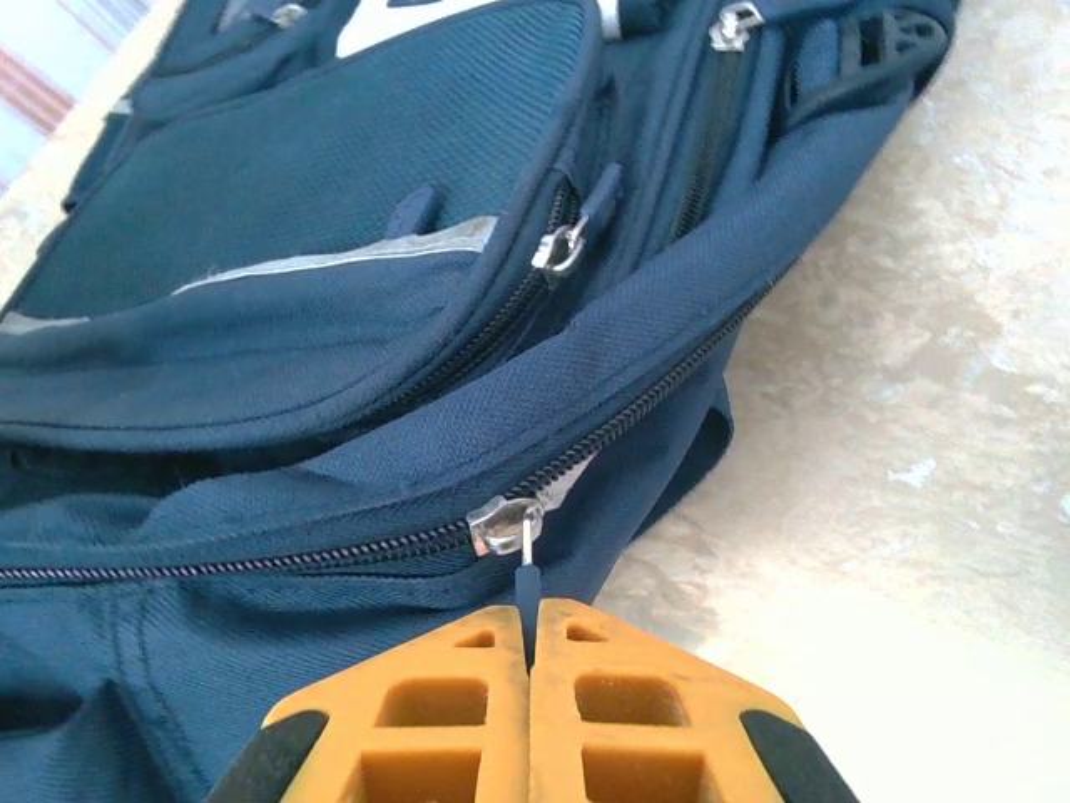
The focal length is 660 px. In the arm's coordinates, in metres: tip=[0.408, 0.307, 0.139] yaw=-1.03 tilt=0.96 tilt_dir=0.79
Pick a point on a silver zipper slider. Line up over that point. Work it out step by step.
Silver zipper slider: pixel (502, 524)
Where the gripper would land: (674, 677)
Error right in the picture ≈ -0.007 m
Error up in the picture ≈ 0.018 m
Picture right, in the arm's axes = (cos(yaw), sin(yaw)) = (cos(-1.03), sin(-1.03)) = (0.515, -0.857)
Picture up, in the arm's axes = (-sin(yaw), cos(yaw)) = (0.857, 0.515)
Move = error right × picture right + error up × picture up = -0.007 × (0.515, -0.857) + 0.018 × (0.857, 0.515) = (0.012, 0.015) m
New position = tip + move = (0.408, 0.307) + (0.012, 0.015) = (0.420, 0.322) m
Length of the move = √(0.012² + 0.015²) = 0.019 m
Lined up before moving (within 0.02 m)? 0.019 < 0.02, so yes
